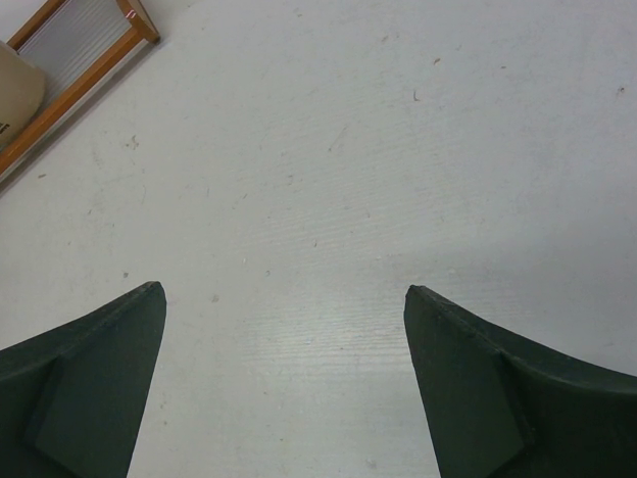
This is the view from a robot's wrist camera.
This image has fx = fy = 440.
Q: Is the spot at pixel [308, 407] out past 200 millimeters from the camera? (yes/no)
A: yes
Q: From the viewpoint of this shot, is the spot at pixel [370, 178] under 680 millimeters away? (yes/no)
A: yes
Q: Depth estimate for the spot at pixel [332, 143], please. Measure in mm. Reply in plain English.
A: Somewhere near 311 millimeters.
